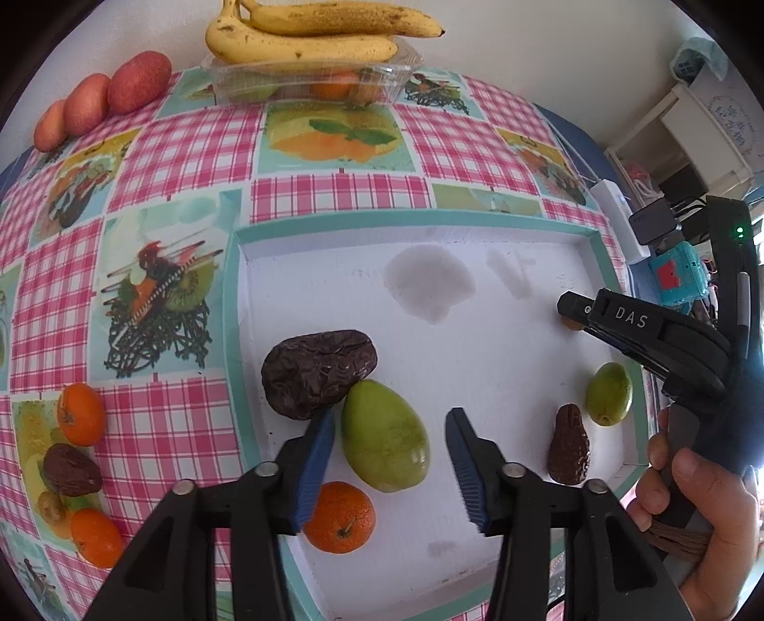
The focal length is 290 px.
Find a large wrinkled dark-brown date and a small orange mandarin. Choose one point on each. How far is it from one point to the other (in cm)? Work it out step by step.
Large wrinkled dark-brown date: pixel (318, 373), depth ≈ 11.5 cm
Small orange mandarin: pixel (340, 517), depth ≈ 10.5 cm
Difference in the image plane ≈ 6.2 cm
Depth difference = 11.5 - 10.5 = 1.0 cm
Straight-line distance = sqrt(difference in the image plane^2 + depth difference^2) = sqrt(6.2^2 + 1.0^2) = 6.3 cm
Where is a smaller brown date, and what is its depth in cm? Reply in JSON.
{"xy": [568, 447], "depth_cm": 14.8}
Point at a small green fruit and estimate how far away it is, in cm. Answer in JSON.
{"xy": [609, 394], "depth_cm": 16.3}
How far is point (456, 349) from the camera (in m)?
0.168
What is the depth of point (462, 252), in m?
0.185
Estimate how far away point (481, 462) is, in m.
0.079
